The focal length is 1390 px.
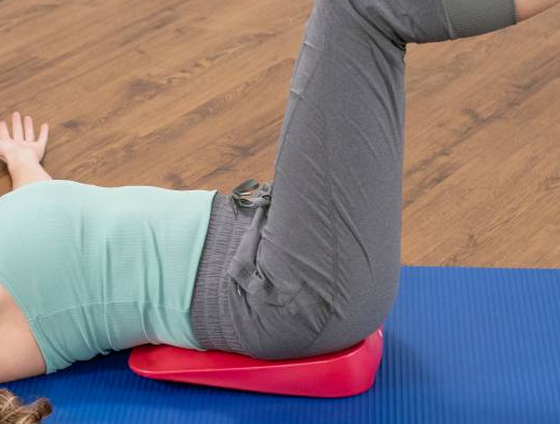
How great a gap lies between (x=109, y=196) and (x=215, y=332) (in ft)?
0.99

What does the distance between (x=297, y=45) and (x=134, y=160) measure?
794 millimetres

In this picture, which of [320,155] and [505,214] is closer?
[320,155]

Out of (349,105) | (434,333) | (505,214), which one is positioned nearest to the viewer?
(349,105)

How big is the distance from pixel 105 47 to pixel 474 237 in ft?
4.54

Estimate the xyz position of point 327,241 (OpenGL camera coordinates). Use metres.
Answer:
(0.07, -0.05, -2.18)

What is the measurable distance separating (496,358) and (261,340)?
46 centimetres

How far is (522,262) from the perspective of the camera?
2806 millimetres

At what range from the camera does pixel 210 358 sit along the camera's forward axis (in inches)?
92.3

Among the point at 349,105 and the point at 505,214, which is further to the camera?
the point at 505,214

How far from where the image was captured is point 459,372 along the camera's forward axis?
2418 millimetres

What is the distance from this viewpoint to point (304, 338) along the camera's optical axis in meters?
2.25

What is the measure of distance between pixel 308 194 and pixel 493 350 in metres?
0.53

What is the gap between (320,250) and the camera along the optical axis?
7.17 ft

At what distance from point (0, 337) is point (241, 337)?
15.6 inches

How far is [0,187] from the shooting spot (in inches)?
122

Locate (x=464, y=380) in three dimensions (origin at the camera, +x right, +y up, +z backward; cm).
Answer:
(32, -29, -240)

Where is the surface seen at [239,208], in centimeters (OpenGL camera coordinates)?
(-7, 1, -236)

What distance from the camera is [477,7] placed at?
201cm

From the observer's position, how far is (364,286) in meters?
2.21

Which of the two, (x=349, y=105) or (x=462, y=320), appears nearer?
(x=349, y=105)

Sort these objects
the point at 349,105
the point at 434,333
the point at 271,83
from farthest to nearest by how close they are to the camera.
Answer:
the point at 271,83
the point at 434,333
the point at 349,105

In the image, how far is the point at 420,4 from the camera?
2.04m
